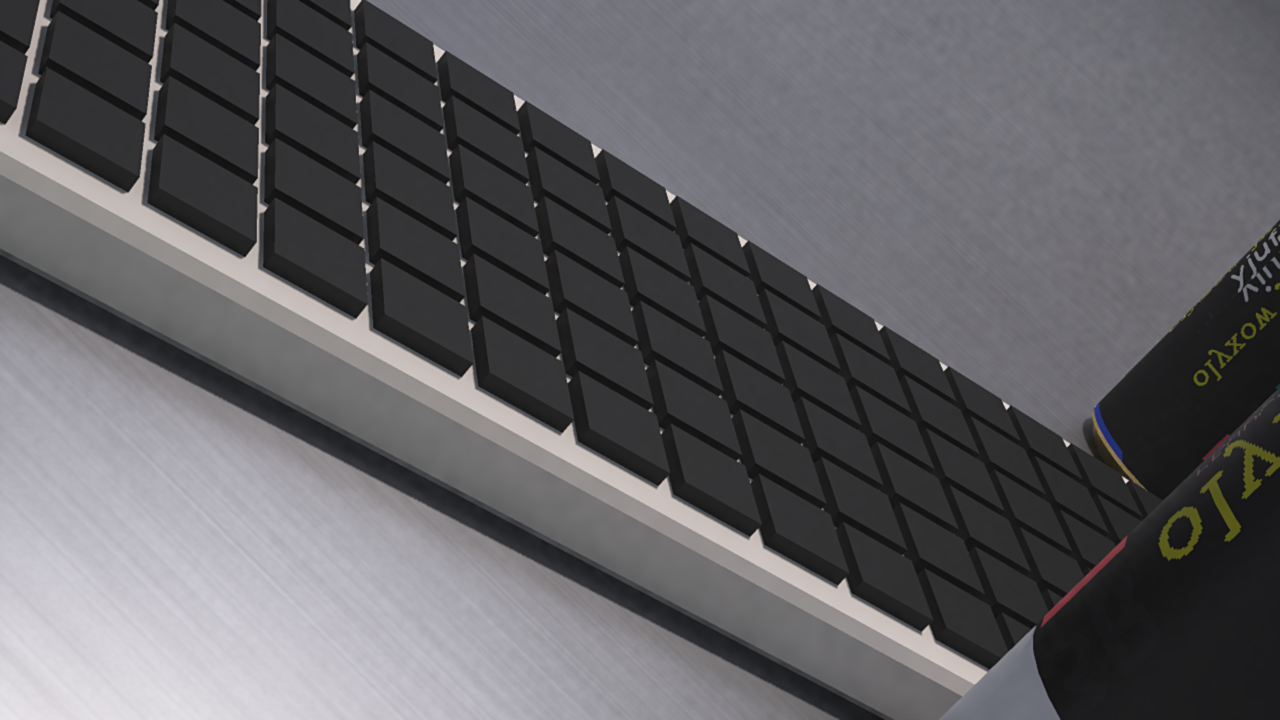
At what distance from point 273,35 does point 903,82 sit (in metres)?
0.388

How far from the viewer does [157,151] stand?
0.324 meters

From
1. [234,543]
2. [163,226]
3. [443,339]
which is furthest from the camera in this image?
[443,339]

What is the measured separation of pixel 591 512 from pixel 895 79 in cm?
42.0

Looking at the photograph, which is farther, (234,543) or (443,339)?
(443,339)

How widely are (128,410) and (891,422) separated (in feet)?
0.590

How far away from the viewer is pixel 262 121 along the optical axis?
358 millimetres

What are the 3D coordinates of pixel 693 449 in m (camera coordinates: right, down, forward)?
(0.009, 0.015, 0.365)

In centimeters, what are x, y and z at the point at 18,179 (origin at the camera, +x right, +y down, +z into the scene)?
(-8.3, -2.4, 29.9)

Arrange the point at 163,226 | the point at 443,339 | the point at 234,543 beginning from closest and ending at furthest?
the point at 234,543 < the point at 163,226 < the point at 443,339

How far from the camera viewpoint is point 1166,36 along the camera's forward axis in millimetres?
1244

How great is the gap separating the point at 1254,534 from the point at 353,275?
0.134 m

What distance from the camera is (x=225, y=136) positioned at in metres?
0.338

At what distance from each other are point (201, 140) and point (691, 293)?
0.115m

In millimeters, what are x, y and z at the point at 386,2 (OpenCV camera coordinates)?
(-54, -76, 479)

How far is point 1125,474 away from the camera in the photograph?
560 mm

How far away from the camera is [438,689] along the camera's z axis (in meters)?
0.297

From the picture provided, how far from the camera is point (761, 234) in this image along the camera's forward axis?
526 millimetres

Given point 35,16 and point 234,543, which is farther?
point 35,16

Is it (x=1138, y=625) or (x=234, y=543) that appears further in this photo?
(x=1138, y=625)

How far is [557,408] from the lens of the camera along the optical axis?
34.3 cm

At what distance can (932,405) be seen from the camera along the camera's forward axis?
18.06 inches

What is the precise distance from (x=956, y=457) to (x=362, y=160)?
0.141m
